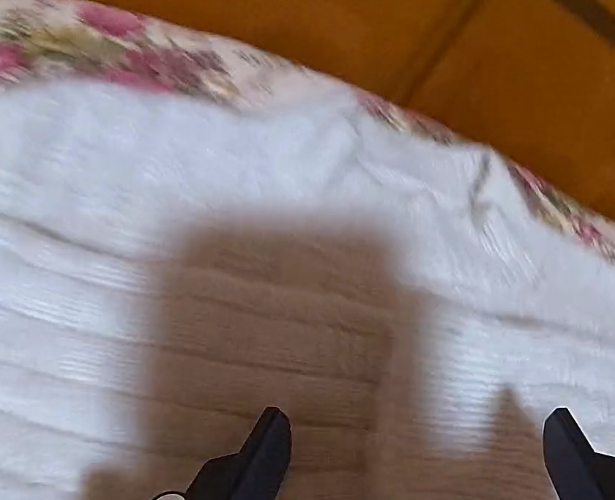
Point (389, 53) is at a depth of 32.4cm.
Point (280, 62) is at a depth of 31.9cm.
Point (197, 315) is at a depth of 15.1cm.
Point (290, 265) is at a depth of 17.3cm.
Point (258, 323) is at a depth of 15.6cm.
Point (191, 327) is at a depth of 14.8cm.
